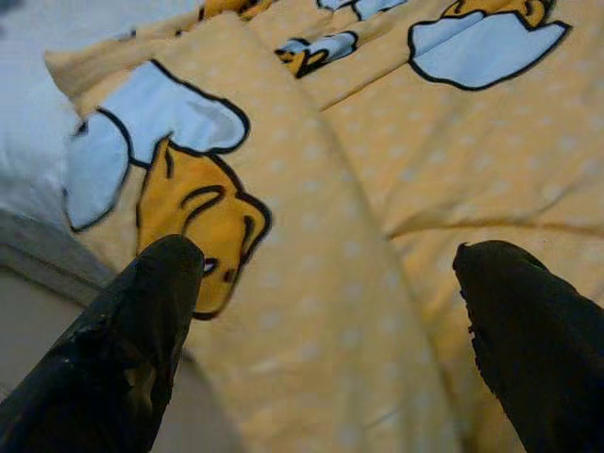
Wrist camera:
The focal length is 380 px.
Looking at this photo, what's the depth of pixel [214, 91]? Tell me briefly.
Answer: Roughly 33.8 centimeters.
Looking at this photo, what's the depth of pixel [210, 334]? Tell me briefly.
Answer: Roughly 25.5 centimeters.
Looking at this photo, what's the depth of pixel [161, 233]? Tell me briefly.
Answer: Roughly 28.8 centimeters.
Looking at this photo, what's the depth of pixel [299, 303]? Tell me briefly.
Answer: Roughly 24.8 centimeters.
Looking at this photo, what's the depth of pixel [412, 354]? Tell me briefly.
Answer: Roughly 23.0 centimeters.
